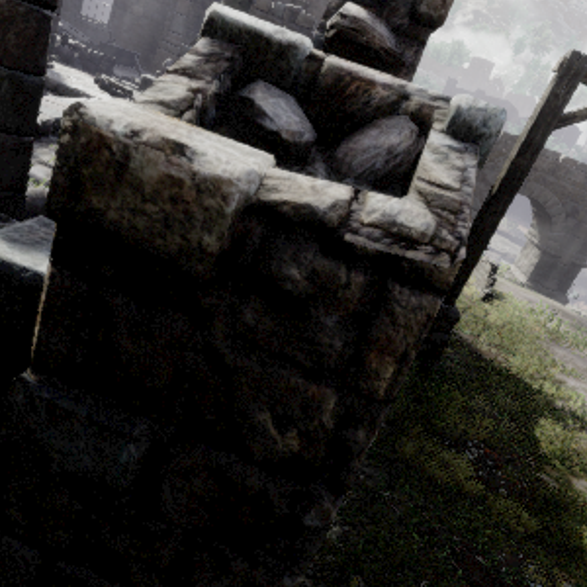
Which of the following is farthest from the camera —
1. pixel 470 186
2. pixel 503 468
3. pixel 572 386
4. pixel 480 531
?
pixel 572 386

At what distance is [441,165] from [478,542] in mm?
5100

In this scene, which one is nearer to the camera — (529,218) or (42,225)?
(42,225)

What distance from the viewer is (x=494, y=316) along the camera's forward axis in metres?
15.9

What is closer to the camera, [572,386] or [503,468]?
[503,468]

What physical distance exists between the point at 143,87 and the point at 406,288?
721 inches

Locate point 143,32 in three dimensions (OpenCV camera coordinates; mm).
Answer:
(-7202, -11996, 30745)

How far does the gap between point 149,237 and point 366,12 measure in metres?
2.75

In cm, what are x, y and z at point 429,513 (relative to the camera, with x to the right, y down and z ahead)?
(136, 225, 628)

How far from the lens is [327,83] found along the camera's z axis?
307 centimetres

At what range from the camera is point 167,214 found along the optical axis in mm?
2104

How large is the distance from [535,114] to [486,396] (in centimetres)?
429

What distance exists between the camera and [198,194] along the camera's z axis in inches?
81.8

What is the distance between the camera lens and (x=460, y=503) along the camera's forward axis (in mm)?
6865

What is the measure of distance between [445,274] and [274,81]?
1435 mm

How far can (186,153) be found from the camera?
2070mm

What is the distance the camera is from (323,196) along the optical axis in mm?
2201

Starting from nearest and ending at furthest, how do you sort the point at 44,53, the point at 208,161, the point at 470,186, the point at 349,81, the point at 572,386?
the point at 208,161 < the point at 470,186 < the point at 349,81 < the point at 44,53 < the point at 572,386

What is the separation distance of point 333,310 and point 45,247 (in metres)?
1.52

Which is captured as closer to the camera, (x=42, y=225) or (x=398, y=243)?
(x=398, y=243)

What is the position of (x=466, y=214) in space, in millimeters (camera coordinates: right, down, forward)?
(570, -249, 2257)

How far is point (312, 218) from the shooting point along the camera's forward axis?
83.0 inches

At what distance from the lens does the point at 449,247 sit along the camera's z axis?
2.09 meters
